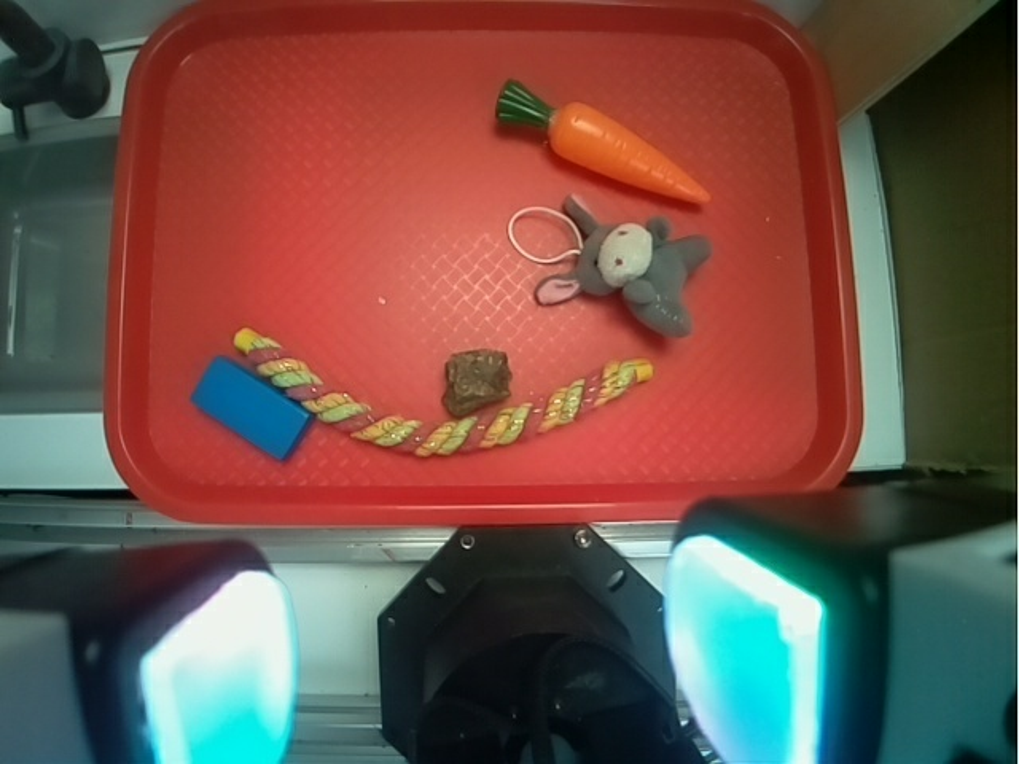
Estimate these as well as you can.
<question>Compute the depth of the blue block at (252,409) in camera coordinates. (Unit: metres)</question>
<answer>~0.273 metres</answer>
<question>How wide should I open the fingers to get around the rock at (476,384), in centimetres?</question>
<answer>~3.3 centimetres</answer>
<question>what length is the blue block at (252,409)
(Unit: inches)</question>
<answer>~2.5 inches</answer>
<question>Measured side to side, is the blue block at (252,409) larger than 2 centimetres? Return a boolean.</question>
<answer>true</answer>
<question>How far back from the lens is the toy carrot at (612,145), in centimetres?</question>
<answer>~27.4 centimetres</answer>
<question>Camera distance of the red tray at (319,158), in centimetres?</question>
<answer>~29.3 centimetres</answer>
